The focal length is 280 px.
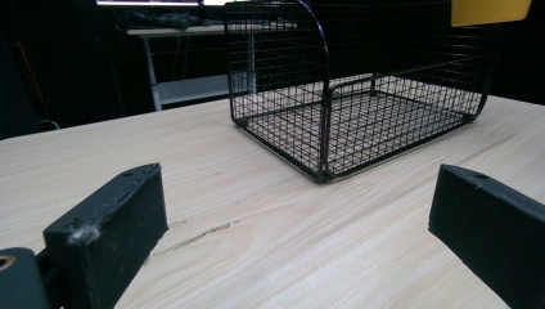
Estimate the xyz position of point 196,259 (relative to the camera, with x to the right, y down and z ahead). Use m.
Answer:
(-0.055, 0.076, 0.201)

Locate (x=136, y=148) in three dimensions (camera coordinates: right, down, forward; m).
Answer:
(-0.176, -0.008, 0.361)

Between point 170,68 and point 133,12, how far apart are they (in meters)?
0.572

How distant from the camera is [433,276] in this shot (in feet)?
0.606

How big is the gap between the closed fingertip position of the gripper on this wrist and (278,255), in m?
0.111

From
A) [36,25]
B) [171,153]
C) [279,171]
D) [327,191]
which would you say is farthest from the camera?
[36,25]

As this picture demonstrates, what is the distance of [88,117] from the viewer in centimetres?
167.6

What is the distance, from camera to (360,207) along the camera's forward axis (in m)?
0.249

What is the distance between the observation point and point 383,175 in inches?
11.65

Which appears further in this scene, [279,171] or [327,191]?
[279,171]

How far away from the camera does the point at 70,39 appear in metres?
1.491

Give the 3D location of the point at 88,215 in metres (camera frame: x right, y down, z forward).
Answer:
(-0.041, 0.013, 0.061)

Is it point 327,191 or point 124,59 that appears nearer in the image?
point 327,191

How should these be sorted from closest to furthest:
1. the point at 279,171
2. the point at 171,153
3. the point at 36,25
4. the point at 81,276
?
the point at 81,276 → the point at 279,171 → the point at 171,153 → the point at 36,25

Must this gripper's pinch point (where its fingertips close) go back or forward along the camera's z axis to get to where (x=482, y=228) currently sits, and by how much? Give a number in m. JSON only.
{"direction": "back", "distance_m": 0.046}

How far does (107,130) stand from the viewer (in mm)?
411

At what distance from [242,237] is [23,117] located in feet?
4.871

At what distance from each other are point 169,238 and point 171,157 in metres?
0.140

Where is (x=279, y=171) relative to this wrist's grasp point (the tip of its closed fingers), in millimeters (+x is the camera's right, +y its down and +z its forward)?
(-2, 11, 193)

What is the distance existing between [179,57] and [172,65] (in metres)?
0.081

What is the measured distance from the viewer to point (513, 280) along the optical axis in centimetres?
6.0

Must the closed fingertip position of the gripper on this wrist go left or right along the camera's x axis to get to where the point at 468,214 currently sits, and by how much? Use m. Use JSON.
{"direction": "right", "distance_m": 0.041}

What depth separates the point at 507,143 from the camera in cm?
35.9

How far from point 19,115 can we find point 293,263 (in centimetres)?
151.7

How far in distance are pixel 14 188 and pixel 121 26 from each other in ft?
5.834

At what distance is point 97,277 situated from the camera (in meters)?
0.058

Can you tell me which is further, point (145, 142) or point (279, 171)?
point (145, 142)
